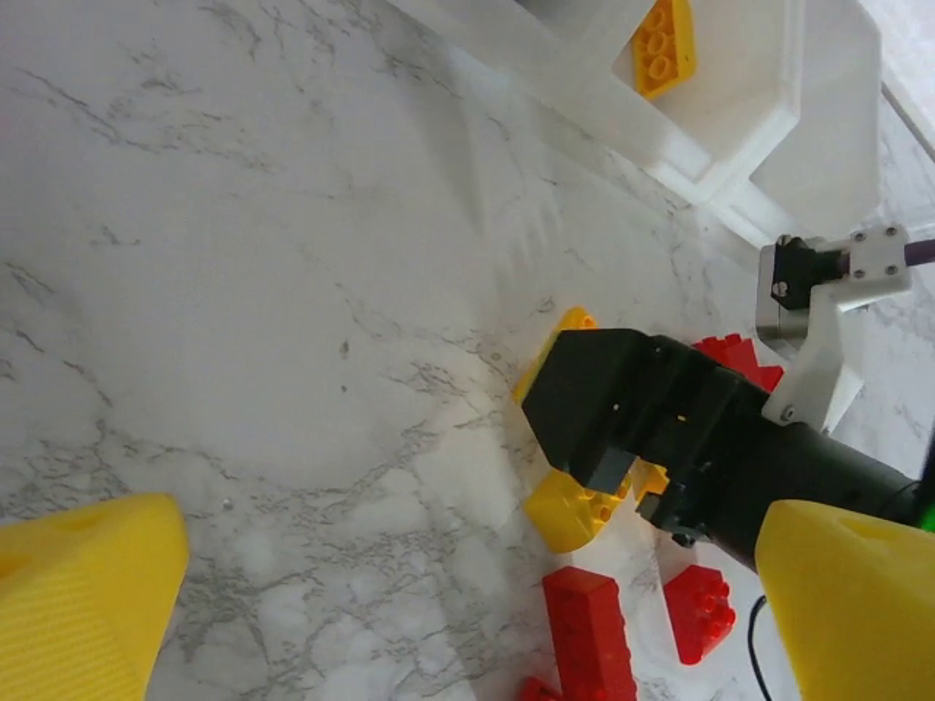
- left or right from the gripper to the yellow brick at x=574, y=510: right
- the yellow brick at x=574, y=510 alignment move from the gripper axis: 1.9 in right, 5.1 in down
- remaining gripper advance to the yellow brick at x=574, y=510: 5.2 in
